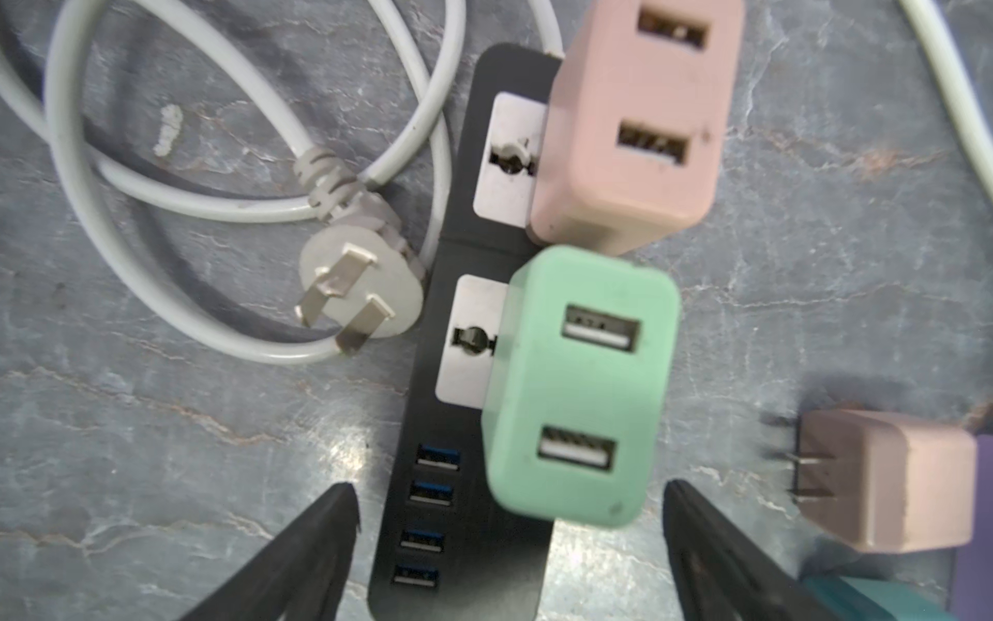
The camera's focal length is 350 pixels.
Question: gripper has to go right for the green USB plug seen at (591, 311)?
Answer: yes

